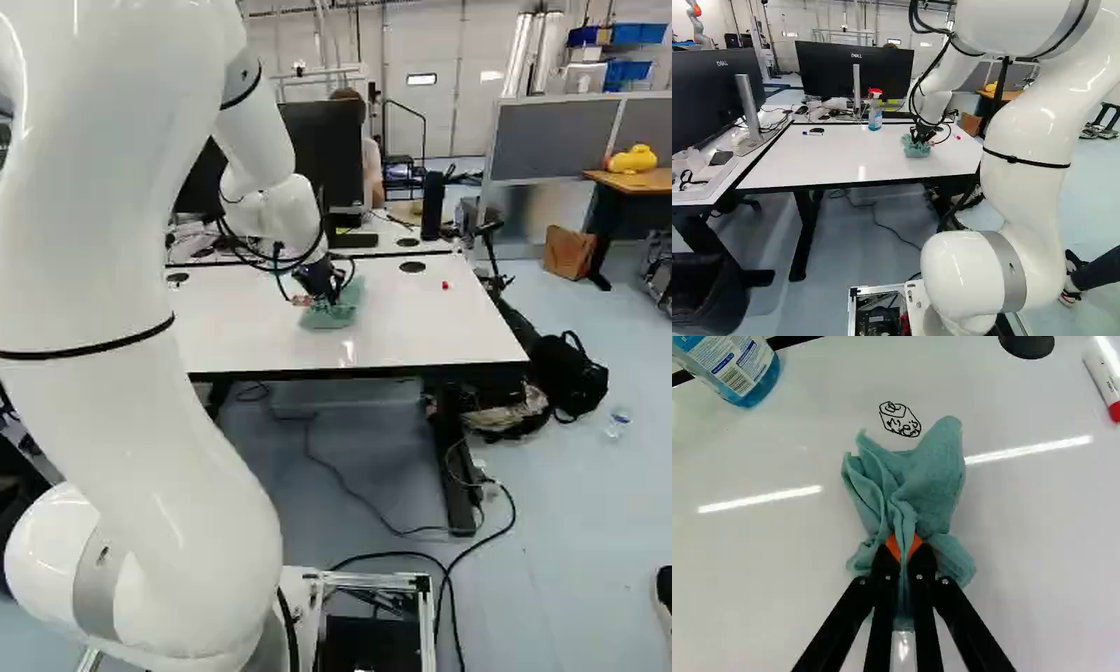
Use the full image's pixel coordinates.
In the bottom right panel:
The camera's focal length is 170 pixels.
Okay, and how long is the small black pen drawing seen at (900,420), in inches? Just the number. 2.7
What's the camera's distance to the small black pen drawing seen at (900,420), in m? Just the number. 0.247
